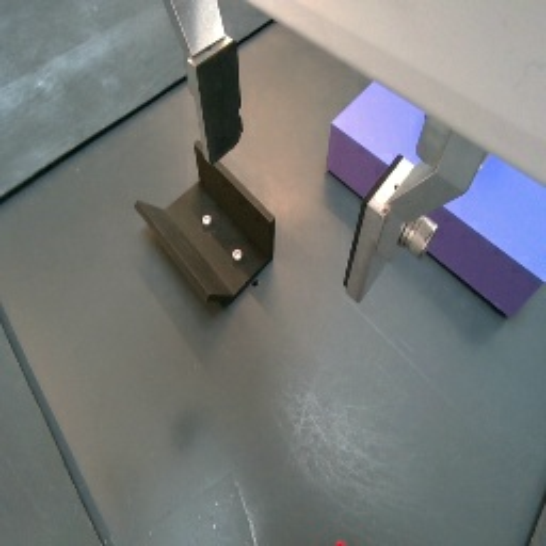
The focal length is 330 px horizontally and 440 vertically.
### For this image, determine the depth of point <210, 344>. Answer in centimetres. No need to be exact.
It's about 32 centimetres away.

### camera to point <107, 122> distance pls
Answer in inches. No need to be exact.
17 inches or so.

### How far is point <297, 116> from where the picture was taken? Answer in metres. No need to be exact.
Close to 0.46 metres.

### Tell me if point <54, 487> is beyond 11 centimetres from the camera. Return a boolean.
true

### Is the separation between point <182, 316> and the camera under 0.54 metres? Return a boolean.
true

